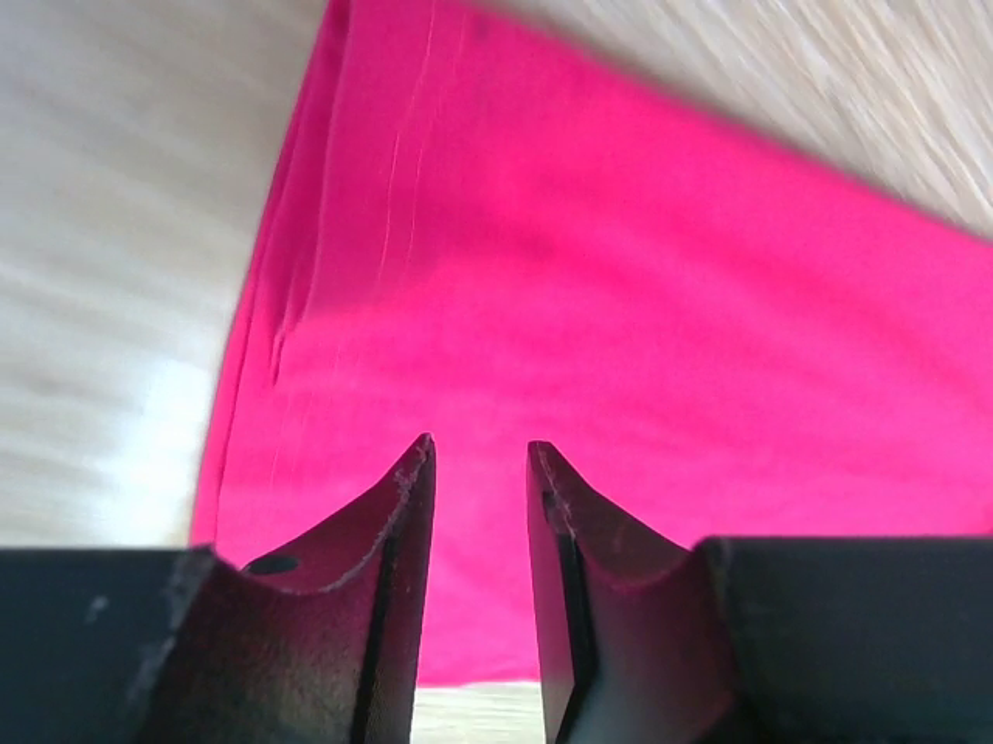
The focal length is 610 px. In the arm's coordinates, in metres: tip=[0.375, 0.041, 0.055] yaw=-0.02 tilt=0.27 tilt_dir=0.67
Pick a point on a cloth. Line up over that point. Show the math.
Cloth: at (515, 248)
Spot straight below the gripper: (453, 336)
Offset right in the image ≈ 0.018 m
Offset up in the image ≈ 0.029 m
Image right, in the arm's axes = (cos(yaw), sin(yaw)) = (cos(-0.02), sin(-0.02)) = (1.000, -0.020)
Image up, in the arm's axes = (-sin(yaw), cos(yaw)) = (0.020, 1.000)
Move = offset right × image right + offset up × image up = 0.018 × (1.000, -0.020) + 0.029 × (0.020, 1.000) = (0.019, 0.029) m
Goal = tip + move = (0.375, 0.041) + (0.019, 0.029) = (0.394, 0.070) m
Distance to move = √(0.019² + 0.029²) = 0.035 m
Lined up before moving (within 0.02 m)? 0.035 ≥ 0.02, so no
